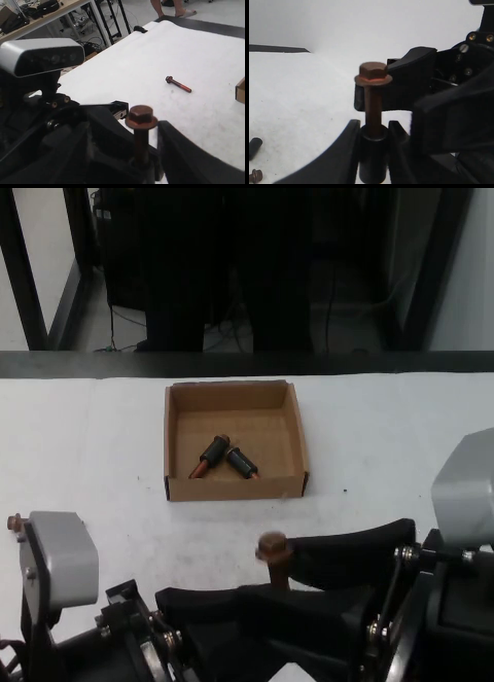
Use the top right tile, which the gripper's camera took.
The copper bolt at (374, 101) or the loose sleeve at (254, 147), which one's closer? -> The copper bolt is closer to the camera.
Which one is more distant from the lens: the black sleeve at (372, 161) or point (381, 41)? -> Point (381, 41), it's more distant.
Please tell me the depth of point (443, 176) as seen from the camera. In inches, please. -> It's 2.5 in away.
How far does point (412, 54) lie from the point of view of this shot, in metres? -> 0.153 m from the camera.
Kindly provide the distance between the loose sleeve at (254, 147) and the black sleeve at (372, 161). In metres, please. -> That's roughly 0.277 m.
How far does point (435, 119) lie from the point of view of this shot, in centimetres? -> Maybe 7.5 cm.
